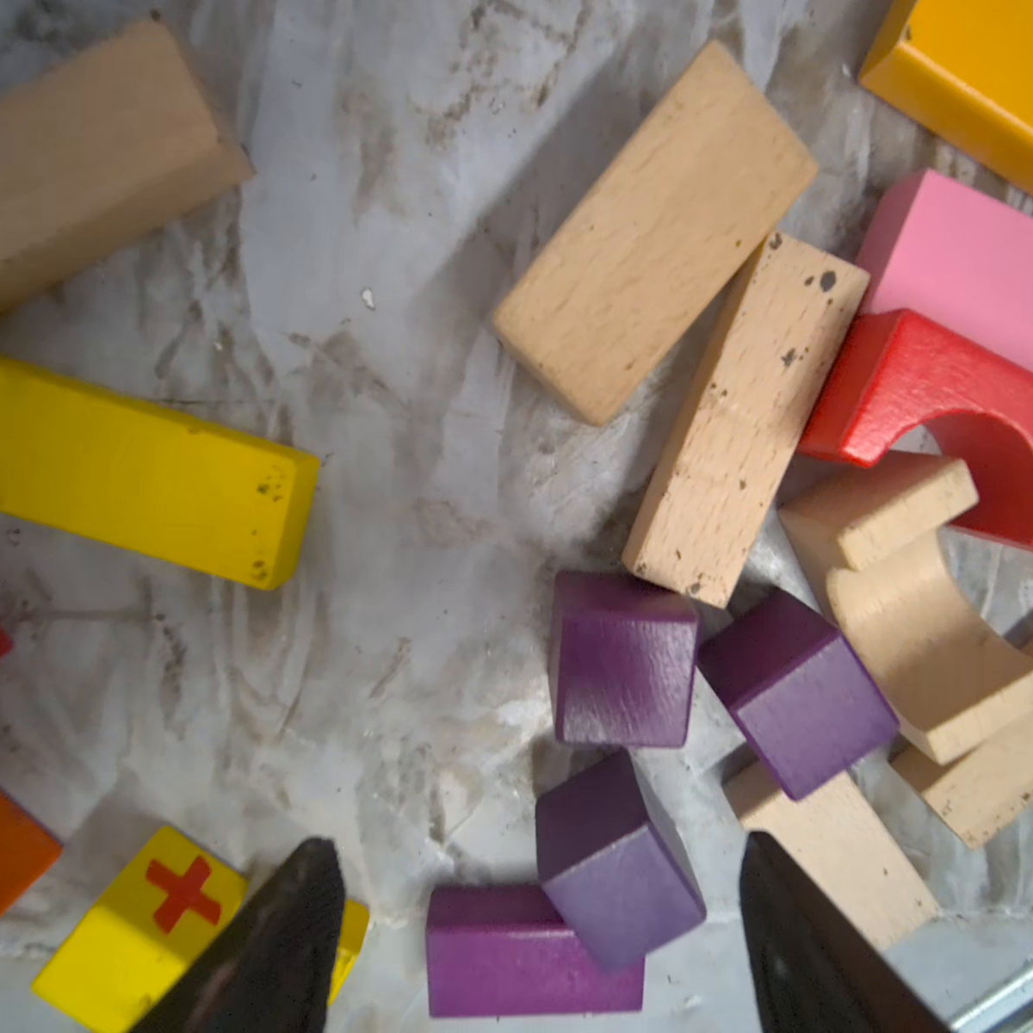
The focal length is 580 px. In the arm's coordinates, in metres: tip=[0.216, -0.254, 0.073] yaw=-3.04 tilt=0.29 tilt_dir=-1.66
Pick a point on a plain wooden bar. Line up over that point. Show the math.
Plain wooden bar: at (745, 420)
Going straight down, the gripper lands at: (531, 693)
Offset right in the picture ~ 0.048 m
Offset up in the picture ~ 0.065 m
Picture right, in the arm's axes = (cos(yaw), sin(yaw)) = (cos(-3.04), sin(-3.04)) = (-0.995, -0.101)
Picture up, in the arm's axes = (-sin(yaw), cos(yaw)) = (0.101, -0.995)
Move = offset right * picture right + offset up * picture up = 0.048 * (-0.995, -0.101) + 0.065 * (0.101, -0.995) = (-0.041, -0.070) m
Target = tip + move = (0.216, -0.254) + (-0.041, -0.070) = (0.175, -0.324) m
Length of the move = sqrt((-0.041)**2 + (-0.070)**2) = 0.081 m
Lined up already (within 0.02 m)? 0.081 >= 0.02, so no
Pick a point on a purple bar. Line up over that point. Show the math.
Purple bar: at (521, 954)
Going straight down, the gripper lands at: (531, 693)
Offset right in the picture ~ -0.003 m
Offset up in the picture ~ -0.063 m
Picture right, in the arm's axes = (cos(yaw), sin(yaw)) = (cos(-3.04), sin(-3.04)) = (-0.995, -0.101)
Picture up, in the arm's axes = (-sin(yaw), cos(yaw)) = (0.101, -0.995)
Move = offset right * picture right + offset up * picture up = -0.003 * (-0.995, -0.101) + (-0.063) * (0.101, -0.995) = (-0.003, 0.063) m
Target = tip + move = (0.216, -0.254) + (-0.003, 0.063) = (0.213, -0.191) m
Length of the move = sqrt((-0.003)**2 + 0.063**2) = 0.063 m
Lined up already (within 0.02 m)? 0.063 >= 0.02, so no
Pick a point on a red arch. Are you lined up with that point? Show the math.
Red arch: at (978, 420)
Going straight down, the gripper lands at: (531, 693)
Offset right in the picture ~ 0.094 m
Offset up in the picture ~ 0.066 m
Picture right, in the arm's axes = (cos(yaw), sin(yaw)) = (cos(-3.04), sin(-3.04)) = (-0.995, -0.101)
Picture up, in the arm's axes = (-sin(yaw), cos(yaw)) = (0.101, -0.995)
Move = offset right * picture right + offset up * picture up = 0.094 * (-0.995, -0.101) + 0.066 * (0.101, -0.995) = (-0.087, -0.075) m
Target = tip + move = (0.216, -0.254) + (-0.087, -0.075) = (0.129, -0.329) m
Length of the move = sqrt((-0.087)**2 + (-0.075)**2) = 0.115 m
Lined up (within 0.02 m)? 0.115 >= 0.02, so no
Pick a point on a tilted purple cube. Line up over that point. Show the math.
Tilted purple cube: at (609, 860)
Going straight down, the gripper lands at: (531, 693)
Offset right in the picture ~ 0.017 m
Offset up in the picture ~ -0.027 m
Picture right, in the arm's axes = (cos(yaw), sin(yaw)) = (cos(-3.04), sin(-3.04)) = (-0.995, -0.101)
Picture up, in the arm's axes = (-sin(yaw), cos(yaw)) = (0.101, -0.995)
Move = offset right * picture right + offset up * picture up = 0.017 * (-0.995, -0.101) + (-0.027) * (0.101, -0.995) = (-0.020, 0.025) m
Target = tip + move = (0.216, -0.254) + (-0.020, 0.025) = (0.196, -0.229) m
Length of the move = sqrt((-0.020)**2 + 0.025**2) = 0.032 m
Lined up already (within 0.02 m)? 0.032 >= 0.02, so no
